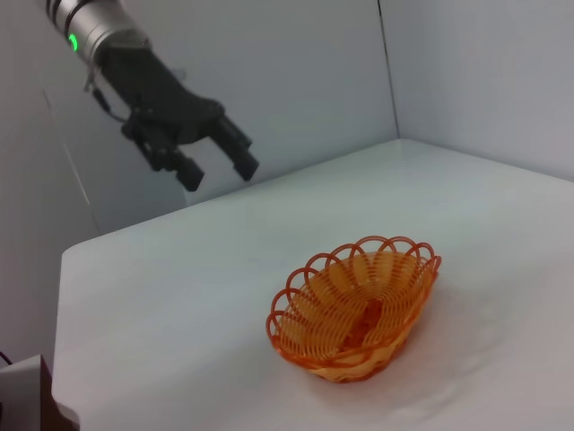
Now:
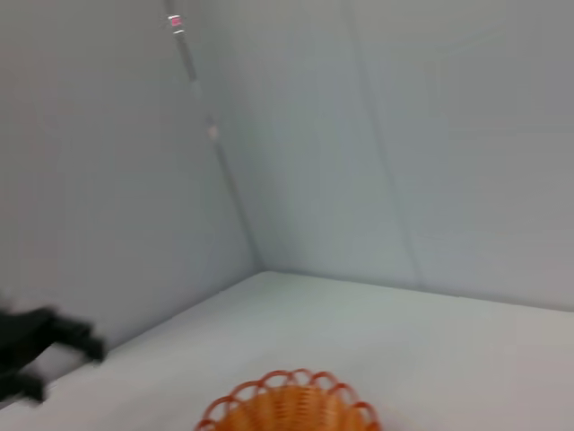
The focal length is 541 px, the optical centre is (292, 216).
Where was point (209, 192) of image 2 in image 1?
[359, 47]
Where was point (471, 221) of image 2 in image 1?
out of view
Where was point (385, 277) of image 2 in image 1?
[539, 164]
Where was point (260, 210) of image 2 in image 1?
[410, 74]
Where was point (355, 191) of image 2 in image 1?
[529, 63]
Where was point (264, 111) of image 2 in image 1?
out of view
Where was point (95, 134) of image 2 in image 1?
out of view
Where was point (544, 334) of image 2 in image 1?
out of view
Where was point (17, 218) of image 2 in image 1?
[177, 48]
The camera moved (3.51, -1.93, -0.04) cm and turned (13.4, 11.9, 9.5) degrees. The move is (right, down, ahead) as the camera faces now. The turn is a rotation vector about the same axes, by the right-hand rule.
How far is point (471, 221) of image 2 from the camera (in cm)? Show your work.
In image 1: out of view, so can't triangulate
Depth by eye ≈ 59.9 cm
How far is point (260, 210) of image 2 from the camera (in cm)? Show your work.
In image 1: (410, 74)
Lens distortion: small
With the camera's turn undone = (410, 74) rotated by (-13.4, -11.9, -9.5) degrees = (280, 198)
Disparity in x = 280 − 260 = 20 px
Pixels from centre = 280 − 292 = -12 px
Depth = (focal length × move right − pixels from centre × move ahead) / disparity = (541 × 3.51 − (-12) × (-0.04)) / 20 = (1898.91 − 0.48) / 20 = 1898.43 / 20 = 94.9 cm
